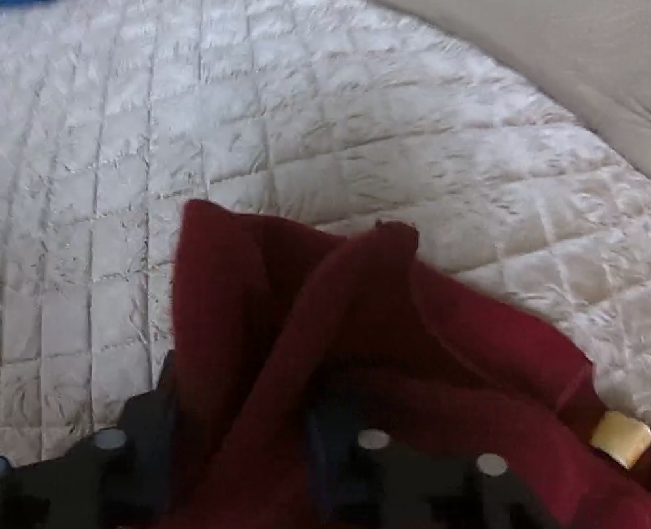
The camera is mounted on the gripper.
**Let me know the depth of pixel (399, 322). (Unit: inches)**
5.5in

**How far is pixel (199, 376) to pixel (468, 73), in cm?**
21.8cm

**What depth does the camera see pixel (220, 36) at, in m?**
0.222m

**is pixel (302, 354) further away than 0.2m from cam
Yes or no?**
no

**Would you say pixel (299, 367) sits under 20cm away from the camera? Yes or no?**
yes

